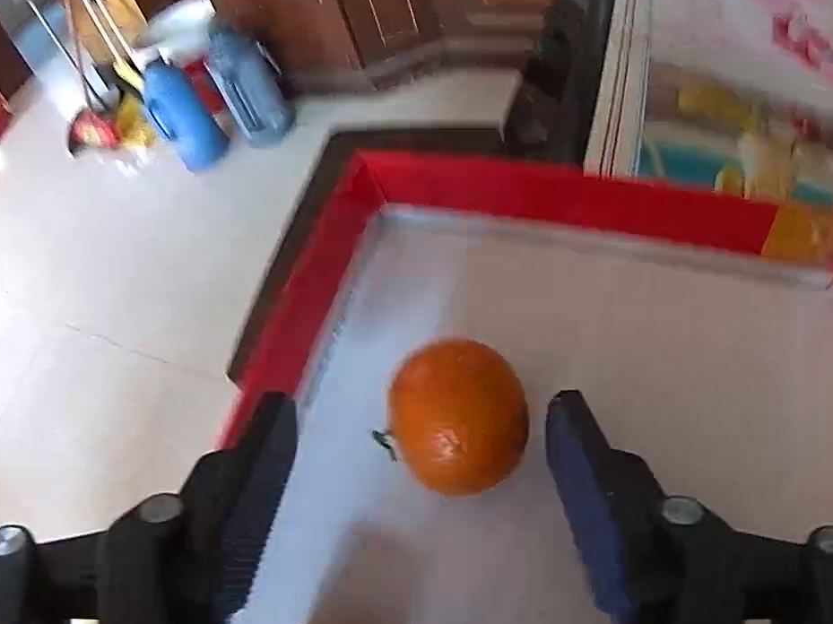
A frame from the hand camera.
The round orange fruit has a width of 30 mm.
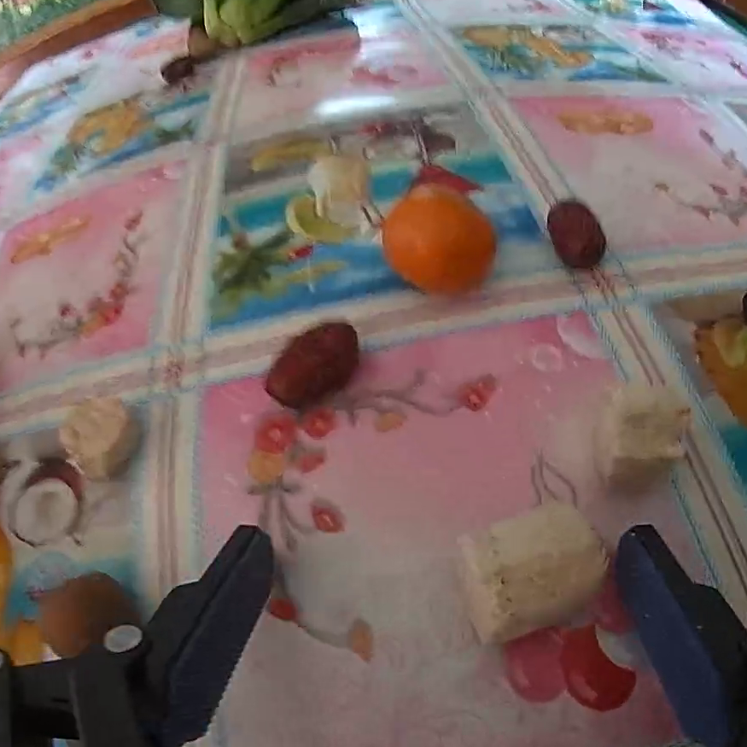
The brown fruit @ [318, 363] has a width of 19 mm.
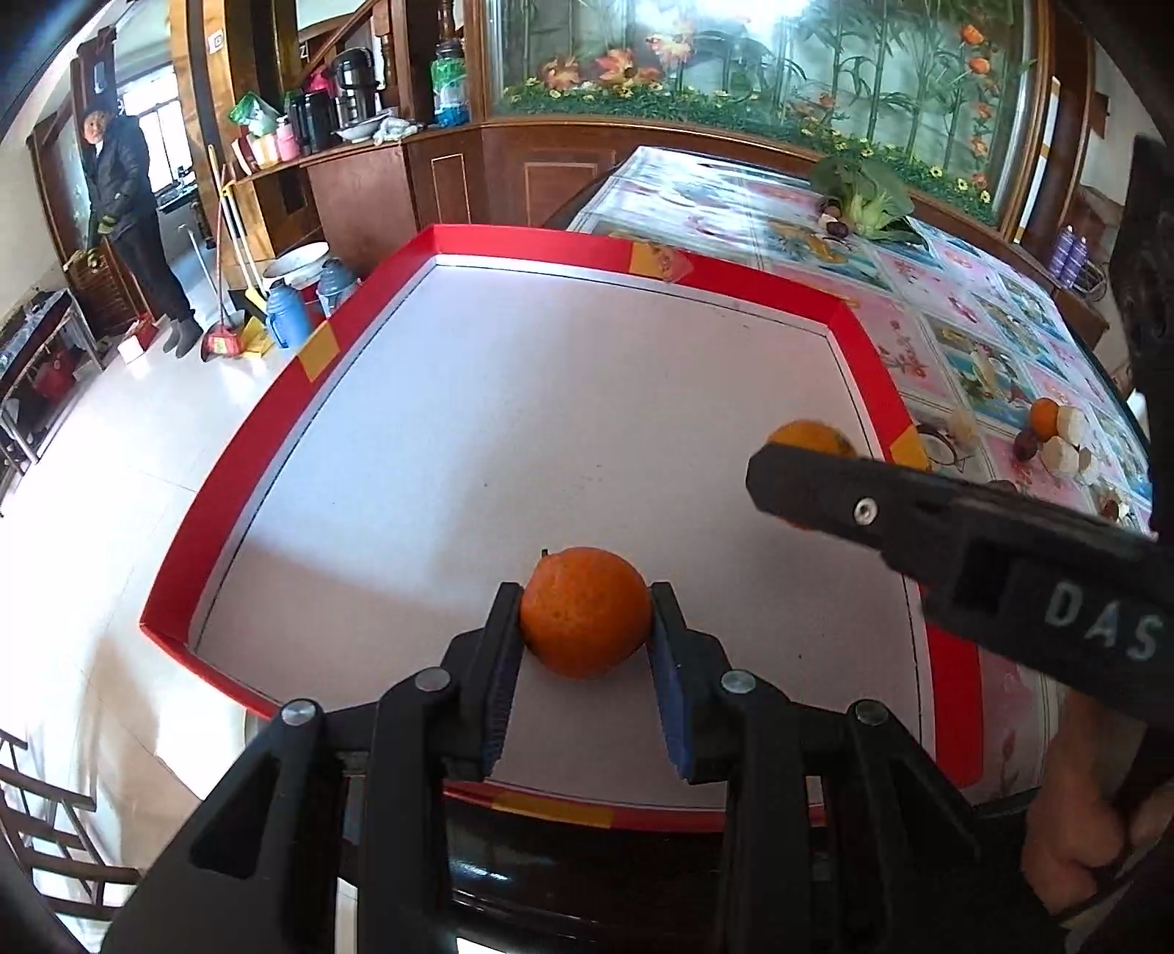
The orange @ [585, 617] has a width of 32 mm.
